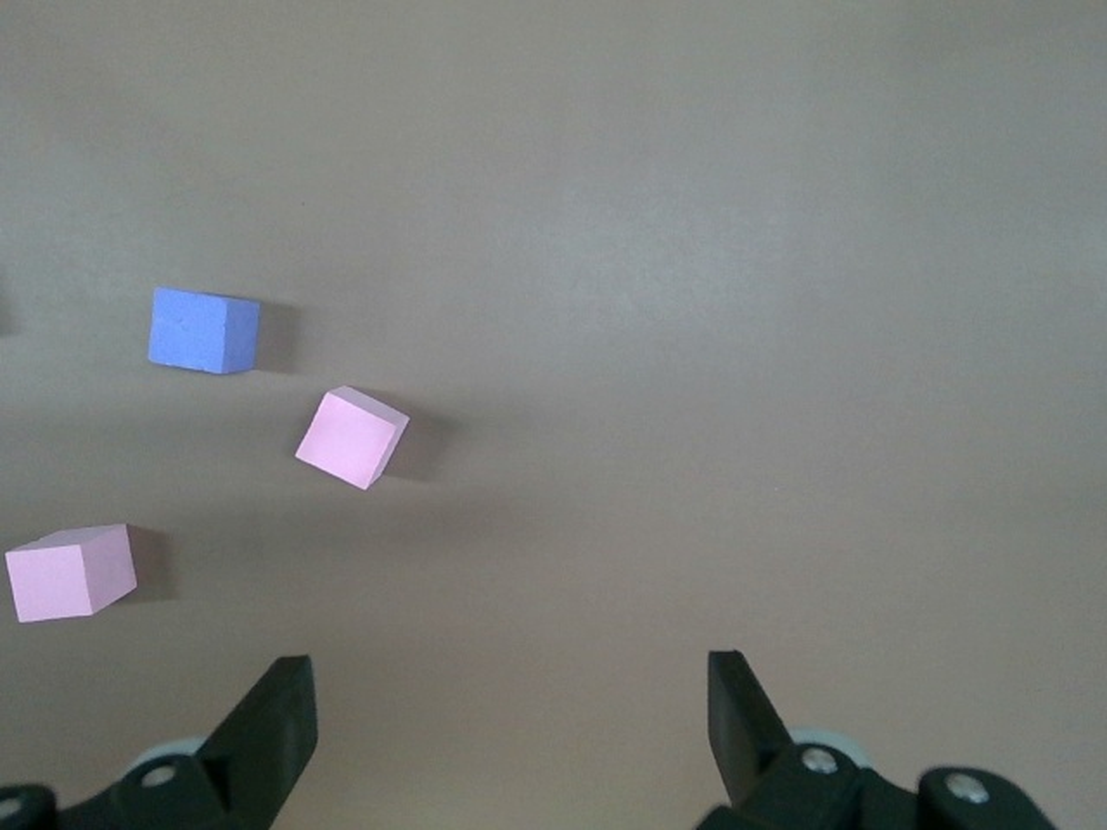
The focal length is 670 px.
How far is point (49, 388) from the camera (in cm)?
57.7
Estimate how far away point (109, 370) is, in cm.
57.6
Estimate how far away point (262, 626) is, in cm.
61.3
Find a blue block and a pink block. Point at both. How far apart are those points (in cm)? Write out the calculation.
Blue block: at (204, 332), depth ≈ 51.3 cm
Pink block: at (351, 440), depth ≈ 52.7 cm
Offset in the image plane ≈ 13.8 cm
Depth offset = 52.7 − 51.3 = 1.4 cm
Distance = √(offset in the image plane² + depth offset²) = √(13.8² + 1.4²) = 13.9 cm
